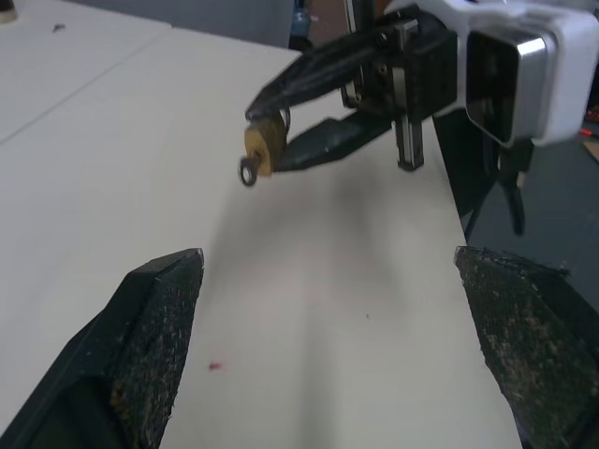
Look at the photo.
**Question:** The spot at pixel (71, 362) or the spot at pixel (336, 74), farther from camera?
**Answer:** The spot at pixel (336, 74)

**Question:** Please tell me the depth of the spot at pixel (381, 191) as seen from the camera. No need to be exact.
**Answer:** 31cm

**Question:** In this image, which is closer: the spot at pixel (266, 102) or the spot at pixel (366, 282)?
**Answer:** The spot at pixel (266, 102)

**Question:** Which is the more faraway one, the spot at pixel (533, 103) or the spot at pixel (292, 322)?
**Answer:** The spot at pixel (292, 322)

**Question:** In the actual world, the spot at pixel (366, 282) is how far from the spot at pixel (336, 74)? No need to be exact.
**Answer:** 13cm

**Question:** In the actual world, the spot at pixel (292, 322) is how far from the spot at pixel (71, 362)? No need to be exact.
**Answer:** 16cm

